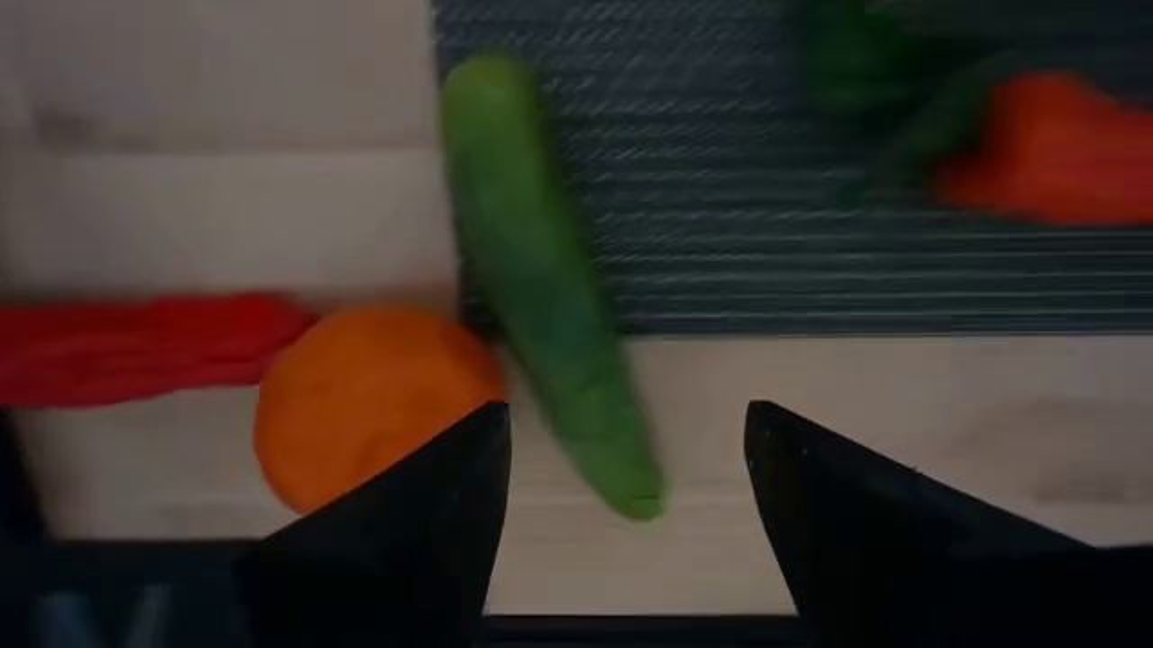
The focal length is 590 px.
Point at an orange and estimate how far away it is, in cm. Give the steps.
Pixel: (361, 396)
Edges: (256, 450), (466, 328)
Size in pixels = √((466 − 256)² + (450 − 328)²) = 243 px
True size ≈ 7.0 cm
Depth = focal length × true size ÷ size in pixels = 590 × 7.0 ÷ 243 = 17.0 cm
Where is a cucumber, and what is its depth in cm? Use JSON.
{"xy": [539, 287], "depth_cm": 17.8}
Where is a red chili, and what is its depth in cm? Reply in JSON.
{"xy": [125, 342], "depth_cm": 18.9}
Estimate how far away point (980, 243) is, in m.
0.200
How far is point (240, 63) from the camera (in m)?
0.188
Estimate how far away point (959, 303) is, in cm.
20.8
